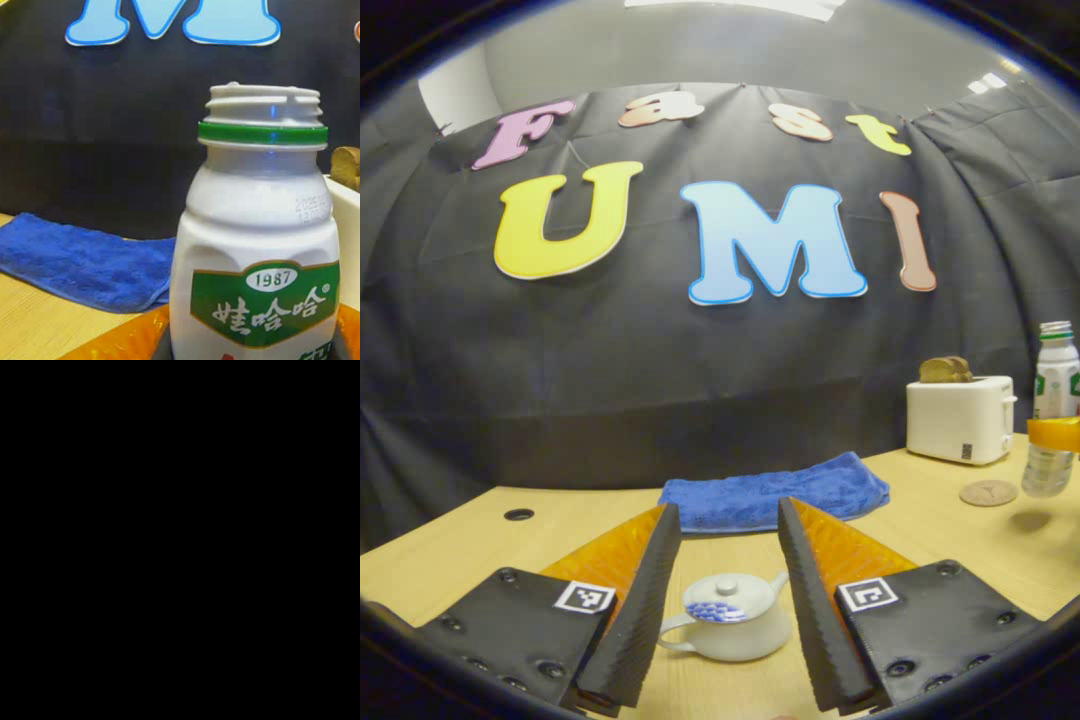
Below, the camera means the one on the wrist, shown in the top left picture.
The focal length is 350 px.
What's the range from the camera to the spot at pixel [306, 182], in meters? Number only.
0.081
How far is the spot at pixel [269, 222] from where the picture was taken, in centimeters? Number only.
7.8
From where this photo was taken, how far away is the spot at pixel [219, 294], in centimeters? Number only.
8.2
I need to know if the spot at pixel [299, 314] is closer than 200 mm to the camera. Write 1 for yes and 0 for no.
1
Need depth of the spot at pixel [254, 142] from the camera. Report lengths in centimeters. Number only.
7.7
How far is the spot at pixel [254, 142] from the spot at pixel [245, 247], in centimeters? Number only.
2.9
